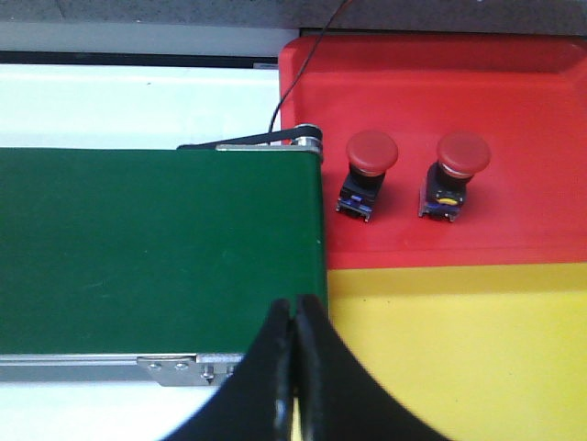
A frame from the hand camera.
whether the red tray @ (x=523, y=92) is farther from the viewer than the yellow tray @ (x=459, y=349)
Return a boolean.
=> True
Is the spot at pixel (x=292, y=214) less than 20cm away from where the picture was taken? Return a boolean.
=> False
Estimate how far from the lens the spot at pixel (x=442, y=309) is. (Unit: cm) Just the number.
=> 34.4
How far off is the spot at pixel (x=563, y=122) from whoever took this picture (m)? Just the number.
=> 0.448
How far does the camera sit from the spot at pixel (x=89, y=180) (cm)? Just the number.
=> 31.5
